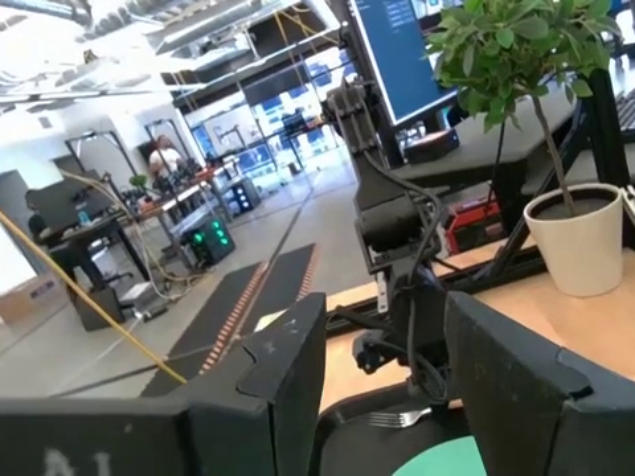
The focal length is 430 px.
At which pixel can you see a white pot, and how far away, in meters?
(577, 238), 0.569 meters

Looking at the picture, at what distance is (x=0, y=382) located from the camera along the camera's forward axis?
3773 mm

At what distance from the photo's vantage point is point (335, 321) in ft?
2.72

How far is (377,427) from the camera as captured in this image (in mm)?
557

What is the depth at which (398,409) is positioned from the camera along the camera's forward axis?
570 millimetres

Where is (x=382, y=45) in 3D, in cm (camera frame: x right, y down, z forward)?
(15.6, -45.5, 100.5)

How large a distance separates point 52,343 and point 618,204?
4818 millimetres

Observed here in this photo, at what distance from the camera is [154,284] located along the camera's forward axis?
4118 millimetres

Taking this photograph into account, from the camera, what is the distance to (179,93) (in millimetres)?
5593

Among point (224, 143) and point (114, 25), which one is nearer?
point (114, 25)

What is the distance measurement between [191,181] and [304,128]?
1.60 m

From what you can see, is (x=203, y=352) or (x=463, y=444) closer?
(x=463, y=444)

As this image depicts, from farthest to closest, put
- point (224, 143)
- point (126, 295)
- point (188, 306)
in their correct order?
point (224, 143), point (126, 295), point (188, 306)

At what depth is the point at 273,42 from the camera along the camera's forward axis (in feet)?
18.19

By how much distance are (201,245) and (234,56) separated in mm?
2677

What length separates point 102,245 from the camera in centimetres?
427.2

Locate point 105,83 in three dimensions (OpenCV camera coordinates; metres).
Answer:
(-2.502, -1.824, 5.249)

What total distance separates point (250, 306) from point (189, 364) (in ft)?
2.03
